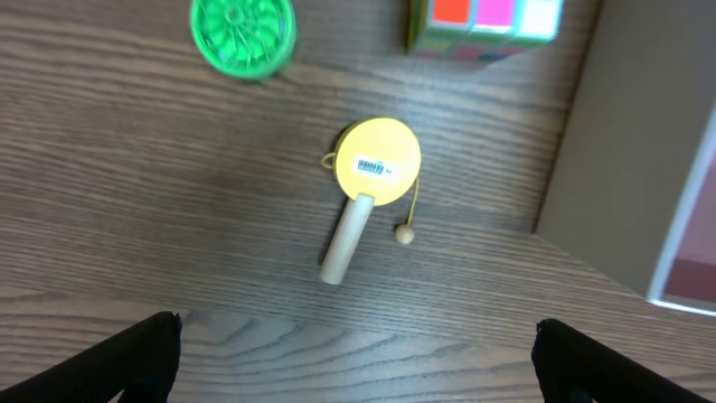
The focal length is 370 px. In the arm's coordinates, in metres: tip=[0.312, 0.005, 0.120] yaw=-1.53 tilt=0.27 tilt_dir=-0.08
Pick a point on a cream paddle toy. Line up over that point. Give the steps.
Cream paddle toy: pixel (376, 156)
Spot straight below the gripper: (351, 222)
Error right in the image: about 0.013 m
Error up in the image: about 0.039 m
Image right, in the arm's axes = (cos(yaw), sin(yaw)) = (cos(-1.53), sin(-1.53)) = (0.041, -0.999)
Image up, in the arm's axes = (-sin(yaw), cos(yaw)) = (0.999, 0.041)
Move = error right * image right + error up * image up = 0.013 * (0.041, -0.999) + 0.039 * (0.999, 0.041) = (0.039, -0.011) m
Goal = tip + move = (0.312, 0.005) + (0.039, -0.011) = (0.351, -0.006) m
Distance to move = sqrt(0.039^2 + (-0.011)^2) = 0.041 m
Lined up before the move (within 0.02 m)? 0.041 >= 0.02, so no
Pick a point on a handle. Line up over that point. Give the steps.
Handle: pixel (359, 207)
Spot straight below the gripper: (351, 222)
Error right in the image: about 0.004 m
Error up in the image: about 0.010 m
Image right, in the arm's axes = (cos(yaw), sin(yaw)) = (cos(-1.53), sin(-1.53)) = (0.041, -0.999)
Image up, in the arm's axes = (-sin(yaw), cos(yaw)) = (0.999, 0.041)
Move = error right * image right + error up * image up = 0.004 * (0.041, -0.999) + 0.010 * (0.999, 0.041) = (0.010, -0.004) m
Goal = tip + move = (0.312, 0.005) + (0.010, -0.004) = (0.322, 0.001) m
Distance to move = sqrt(0.010^2 + (-0.004)^2) = 0.011 m
Lined up before the move (within 0.02 m)? 0.011 < 0.02, so yes
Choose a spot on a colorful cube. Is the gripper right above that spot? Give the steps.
Colorful cube: pixel (468, 29)
Spot straight below the gripper: (351, 222)
Error right in the image: about 0.047 m
Error up in the image: about 0.094 m
Image right, in the arm's axes = (cos(yaw), sin(yaw)) = (cos(-1.53), sin(-1.53)) = (0.041, -0.999)
Image up, in the arm's axes = (-sin(yaw), cos(yaw)) = (0.999, 0.041)
Move = error right * image right + error up * image up = 0.047 * (0.041, -0.999) + 0.094 * (0.999, 0.041) = (0.096, -0.043) m
Goal = tip + move = (0.312, 0.005) + (0.096, -0.043) = (0.408, -0.038) m
Distance to move = sqrt(0.096^2 + (-0.043)^2) = 0.105 m
Lined up (within 0.02 m)? 0.105 >= 0.02, so no
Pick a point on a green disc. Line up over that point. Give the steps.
Green disc: pixel (242, 28)
Spot straight below the gripper: (351, 222)
Error right in the image: about -0.056 m
Error up in the image: about 0.101 m
Image right, in the arm's axes = (cos(yaw), sin(yaw)) = (cos(-1.53), sin(-1.53)) = (0.041, -0.999)
Image up, in the arm's axes = (-sin(yaw), cos(yaw)) = (0.999, 0.041)
Move = error right * image right + error up * image up = -0.056 * (0.041, -0.999) + 0.101 * (0.999, 0.041) = (0.099, 0.060) m
Goal = tip + move = (0.312, 0.005) + (0.099, 0.060) = (0.411, 0.065) m
Distance to move = sqrt(0.099^2 + 0.060^2) = 0.116 m
Lined up before the move (within 0.02 m)? 0.116 >= 0.02, so no
